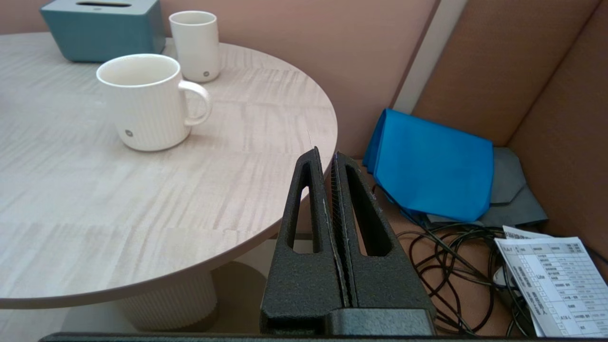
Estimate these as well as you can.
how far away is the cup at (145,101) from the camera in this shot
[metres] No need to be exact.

0.34m.

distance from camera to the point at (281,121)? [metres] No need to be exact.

I'd say 0.46m.

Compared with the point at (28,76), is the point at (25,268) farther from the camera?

nope

